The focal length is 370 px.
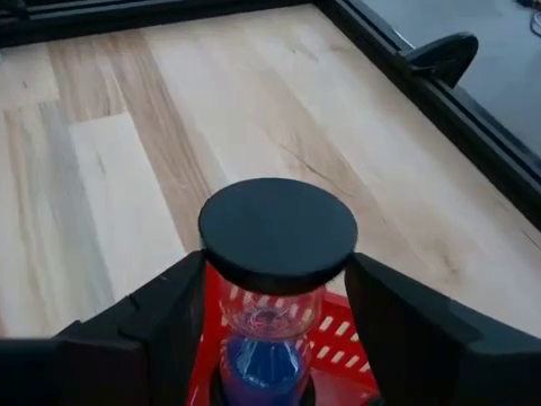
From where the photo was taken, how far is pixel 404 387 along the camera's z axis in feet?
0.254

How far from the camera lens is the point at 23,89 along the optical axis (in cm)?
26.1

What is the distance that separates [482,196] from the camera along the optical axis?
272mm

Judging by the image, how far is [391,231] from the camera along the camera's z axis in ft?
0.792

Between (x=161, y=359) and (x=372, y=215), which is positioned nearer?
(x=161, y=359)

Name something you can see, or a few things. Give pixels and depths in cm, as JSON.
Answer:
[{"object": "black cap", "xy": [275, 229], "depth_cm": 10.4}]

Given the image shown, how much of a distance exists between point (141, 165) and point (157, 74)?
0.097m

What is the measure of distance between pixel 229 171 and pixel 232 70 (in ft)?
0.369

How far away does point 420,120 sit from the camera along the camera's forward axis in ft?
1.021

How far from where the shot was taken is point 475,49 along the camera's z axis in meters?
0.331

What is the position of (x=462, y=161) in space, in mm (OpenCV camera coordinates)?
(146, -31, 290)

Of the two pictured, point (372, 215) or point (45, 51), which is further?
point (45, 51)

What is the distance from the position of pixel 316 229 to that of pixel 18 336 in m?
0.161

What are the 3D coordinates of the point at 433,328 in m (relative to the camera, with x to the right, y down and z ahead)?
(0.029, 0.022, 0.067)

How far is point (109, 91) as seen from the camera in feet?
0.900

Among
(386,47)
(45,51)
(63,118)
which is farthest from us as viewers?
(386,47)

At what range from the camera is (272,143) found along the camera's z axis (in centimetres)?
27.0

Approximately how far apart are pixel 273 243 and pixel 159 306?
39mm
